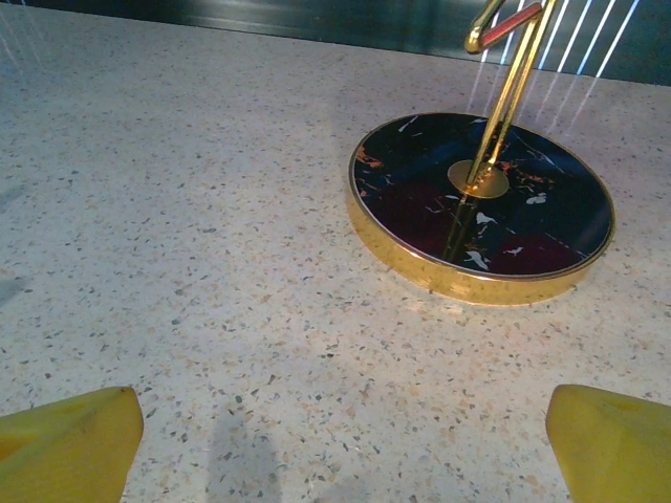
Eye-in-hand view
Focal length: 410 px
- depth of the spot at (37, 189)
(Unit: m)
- 0.251 m
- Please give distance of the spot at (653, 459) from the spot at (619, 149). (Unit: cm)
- 31.9 cm
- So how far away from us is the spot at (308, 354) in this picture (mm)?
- 185 mm
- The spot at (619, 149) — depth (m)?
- 0.312 m
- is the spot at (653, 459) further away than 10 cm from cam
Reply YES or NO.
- NO
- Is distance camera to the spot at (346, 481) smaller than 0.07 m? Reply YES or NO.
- NO
